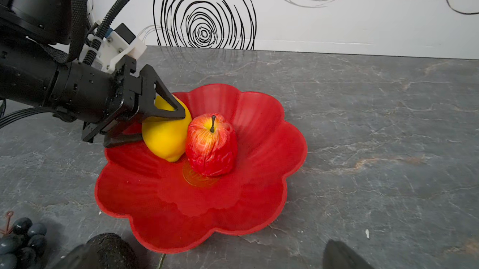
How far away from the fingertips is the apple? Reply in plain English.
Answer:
Measured at the fingertips, my distance to the apple is 187 millimeters.
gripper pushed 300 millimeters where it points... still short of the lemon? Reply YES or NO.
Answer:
NO
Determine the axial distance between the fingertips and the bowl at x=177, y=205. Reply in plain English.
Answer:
The gripper's remaining advance to be level with the bowl is 159 millimeters.
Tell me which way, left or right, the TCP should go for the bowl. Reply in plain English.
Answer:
The side of the gripper that the bowl is on is the left.
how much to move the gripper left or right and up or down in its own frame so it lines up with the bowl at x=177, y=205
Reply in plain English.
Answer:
The in-plane displacement from the gripper axis to the bowl at x=177, y=205 amounts to 36 millimeters to the left and 138 millimeters down.
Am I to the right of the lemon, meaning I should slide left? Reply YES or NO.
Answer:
YES
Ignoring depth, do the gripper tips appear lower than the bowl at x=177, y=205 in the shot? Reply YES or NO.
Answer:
YES.
